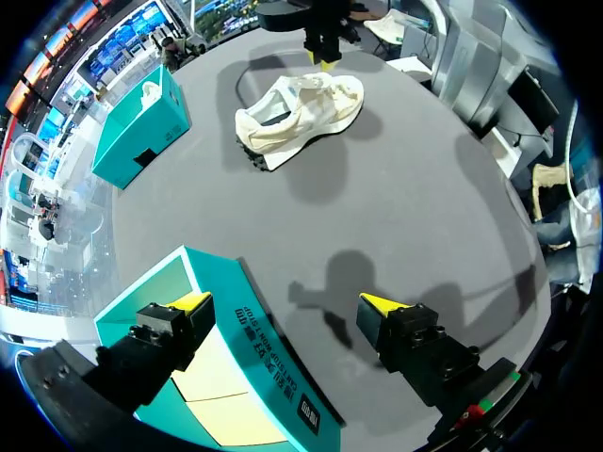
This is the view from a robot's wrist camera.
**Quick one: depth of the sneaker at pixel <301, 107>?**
about 27.7 centimeters

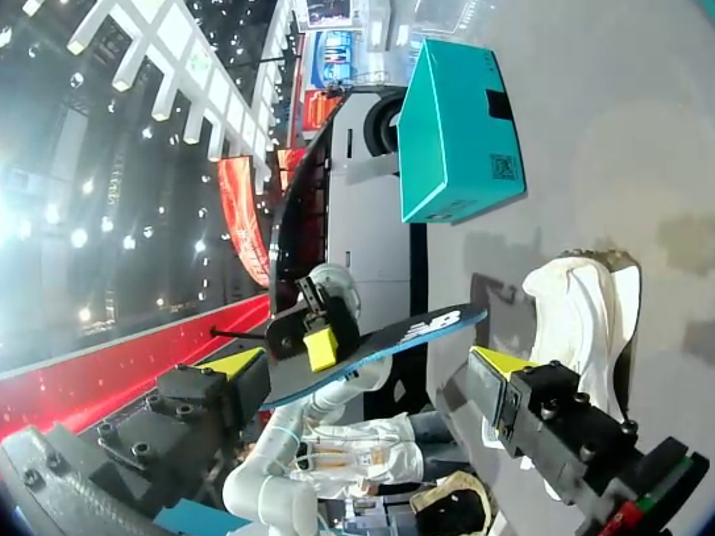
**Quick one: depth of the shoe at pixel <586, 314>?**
about 17.1 centimeters

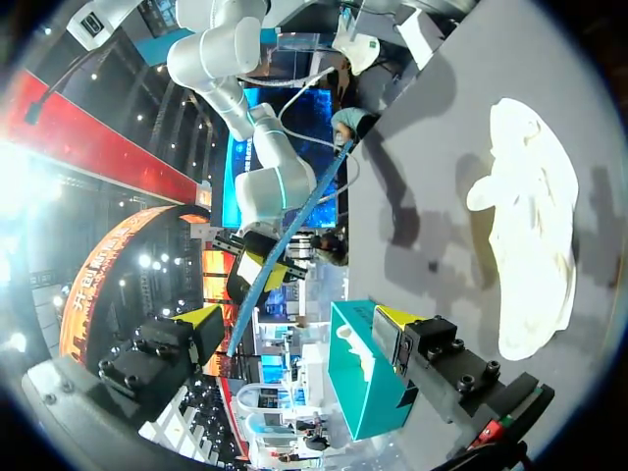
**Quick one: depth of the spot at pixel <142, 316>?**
about 362.2 centimeters

